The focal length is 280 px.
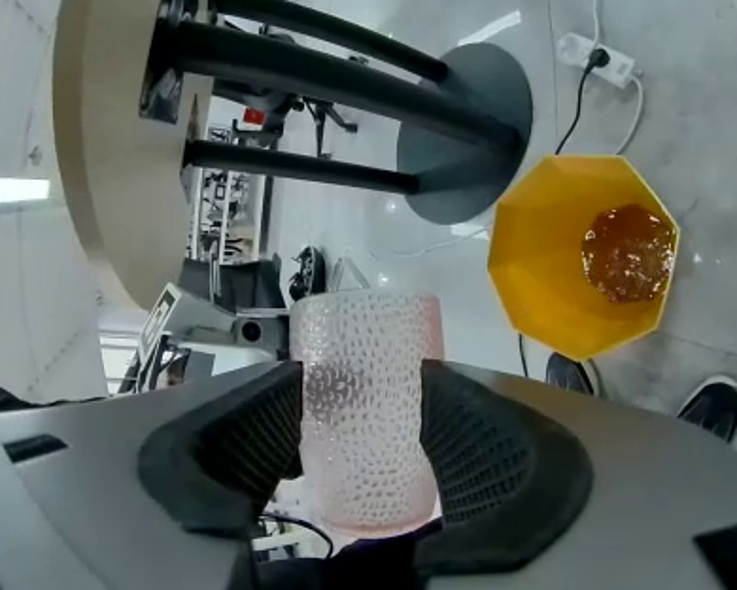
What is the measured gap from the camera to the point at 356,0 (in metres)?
1.30

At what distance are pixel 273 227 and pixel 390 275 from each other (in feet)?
9.34

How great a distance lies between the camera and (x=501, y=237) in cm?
37.0

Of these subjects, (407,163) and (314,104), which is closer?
(407,163)

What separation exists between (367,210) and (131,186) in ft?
3.69

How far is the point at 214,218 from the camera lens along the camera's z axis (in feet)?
11.72

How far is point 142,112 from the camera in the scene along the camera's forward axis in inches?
9.19

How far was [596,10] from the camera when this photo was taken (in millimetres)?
307

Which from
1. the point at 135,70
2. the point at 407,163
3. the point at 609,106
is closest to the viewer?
the point at 135,70

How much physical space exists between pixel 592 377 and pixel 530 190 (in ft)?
1.33

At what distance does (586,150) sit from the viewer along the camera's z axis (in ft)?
1.44

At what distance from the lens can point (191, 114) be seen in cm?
52.4

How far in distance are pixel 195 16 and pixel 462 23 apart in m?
0.82

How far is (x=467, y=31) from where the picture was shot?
0.62 metres

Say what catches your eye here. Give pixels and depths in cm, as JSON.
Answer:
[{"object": "bin", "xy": [545, 265], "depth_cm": 41.9}, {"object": "cup", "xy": [369, 394], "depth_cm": 12.3}]

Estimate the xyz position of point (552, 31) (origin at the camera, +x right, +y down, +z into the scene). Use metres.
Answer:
(0.450, -0.579, 0.411)

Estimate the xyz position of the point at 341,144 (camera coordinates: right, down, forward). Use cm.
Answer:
(-16.8, -90.3, 155.6)

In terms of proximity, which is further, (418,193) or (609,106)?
(418,193)
